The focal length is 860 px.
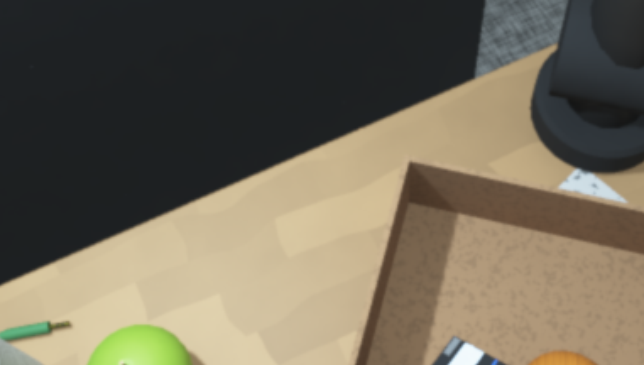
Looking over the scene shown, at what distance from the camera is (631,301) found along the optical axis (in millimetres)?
600

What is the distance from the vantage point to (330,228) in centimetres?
64.7

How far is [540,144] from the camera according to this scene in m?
0.661

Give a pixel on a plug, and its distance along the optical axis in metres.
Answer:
(31, 330), 0.627 metres

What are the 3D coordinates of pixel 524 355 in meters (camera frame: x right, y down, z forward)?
(0.142, 0.121, 0.591)

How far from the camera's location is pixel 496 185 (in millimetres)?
577

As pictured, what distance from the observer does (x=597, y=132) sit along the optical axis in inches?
24.48

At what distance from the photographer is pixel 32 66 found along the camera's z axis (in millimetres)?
812

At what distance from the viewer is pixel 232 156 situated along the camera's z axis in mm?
1103

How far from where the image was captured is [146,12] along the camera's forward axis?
0.811m
